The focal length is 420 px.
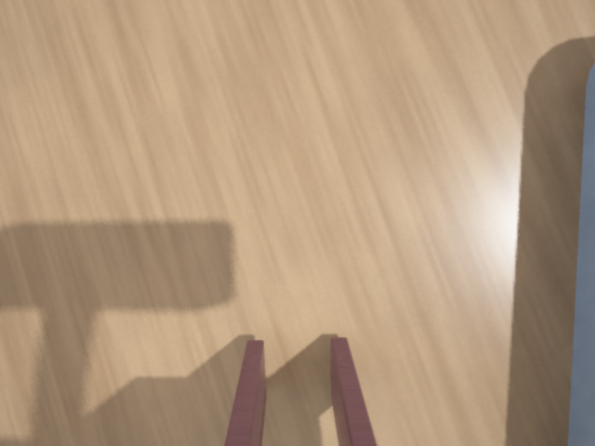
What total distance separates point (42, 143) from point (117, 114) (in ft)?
0.090

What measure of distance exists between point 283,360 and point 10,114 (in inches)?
4.72

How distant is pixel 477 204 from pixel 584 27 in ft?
0.189

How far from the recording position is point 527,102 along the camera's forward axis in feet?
0.387

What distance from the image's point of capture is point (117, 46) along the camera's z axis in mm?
135

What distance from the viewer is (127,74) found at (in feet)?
0.439

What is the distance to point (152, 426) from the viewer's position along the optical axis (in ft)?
0.418

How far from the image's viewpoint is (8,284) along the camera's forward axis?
0.445ft

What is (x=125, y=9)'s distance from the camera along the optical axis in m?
0.135

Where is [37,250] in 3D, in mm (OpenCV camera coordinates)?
(-84, 9, 135)

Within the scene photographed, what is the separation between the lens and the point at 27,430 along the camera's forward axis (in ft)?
0.435

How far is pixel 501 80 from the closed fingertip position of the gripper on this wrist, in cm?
10.1

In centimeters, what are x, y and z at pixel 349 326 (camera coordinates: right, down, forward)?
(1.5, 3.0, 12.1)

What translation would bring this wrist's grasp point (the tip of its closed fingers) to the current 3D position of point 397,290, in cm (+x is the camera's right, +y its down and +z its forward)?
(2.9, -2.2, 0.2)

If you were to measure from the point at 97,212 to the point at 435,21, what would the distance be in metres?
0.119

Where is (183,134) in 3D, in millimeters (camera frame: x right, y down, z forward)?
(-36, -28, 130)

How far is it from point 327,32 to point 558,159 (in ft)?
0.248

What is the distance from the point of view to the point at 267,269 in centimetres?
12.5

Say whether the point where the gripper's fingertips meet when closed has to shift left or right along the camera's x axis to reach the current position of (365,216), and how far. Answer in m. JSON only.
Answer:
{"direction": "right", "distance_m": 0.020}

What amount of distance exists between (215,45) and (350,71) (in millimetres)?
43

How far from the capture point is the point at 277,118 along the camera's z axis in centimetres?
12.7
